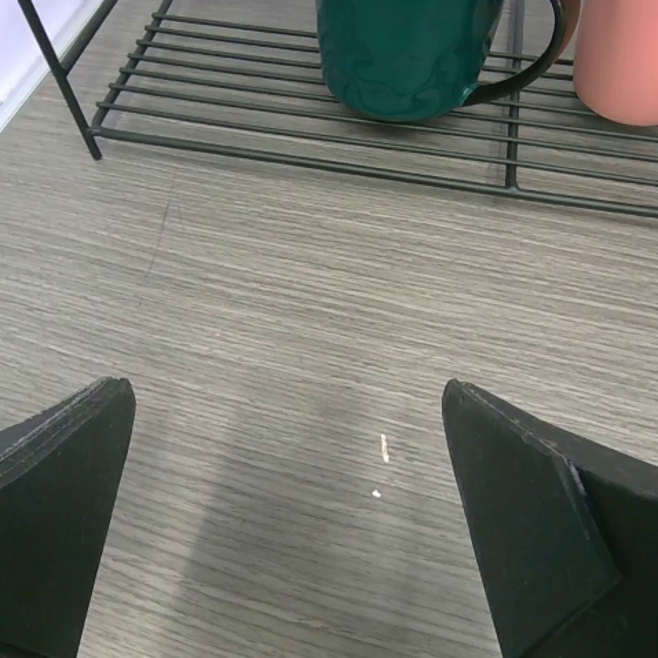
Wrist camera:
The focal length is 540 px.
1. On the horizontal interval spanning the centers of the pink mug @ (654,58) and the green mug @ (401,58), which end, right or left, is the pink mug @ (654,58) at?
right
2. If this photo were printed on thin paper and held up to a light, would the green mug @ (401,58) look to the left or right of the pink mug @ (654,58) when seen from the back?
right
